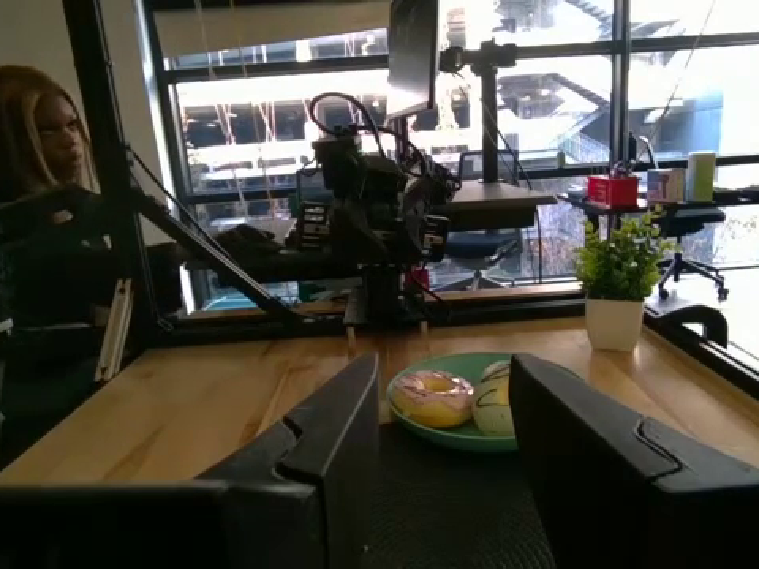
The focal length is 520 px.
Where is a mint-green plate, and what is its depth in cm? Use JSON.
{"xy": [464, 437], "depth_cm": 43.6}
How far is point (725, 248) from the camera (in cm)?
349.6
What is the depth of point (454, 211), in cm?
109.4
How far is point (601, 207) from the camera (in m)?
2.42
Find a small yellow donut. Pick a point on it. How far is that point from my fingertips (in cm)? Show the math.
Where the fingertips would meet: pixel (453, 374), depth ≈ 10.9 cm
Small yellow donut: pixel (432, 394), depth ≈ 48.8 cm
Ahead = object depth − fingertip depth = 48.8 − 10.9 = 37.9 cm
Right of the fingertips ≈ 1.7 cm
Down from the fingertips ≈ 8.3 cm
Total distance = √(ahead² + right² + down²) = √(37.9² + 1.7² + 8.3²) = 38.8 cm
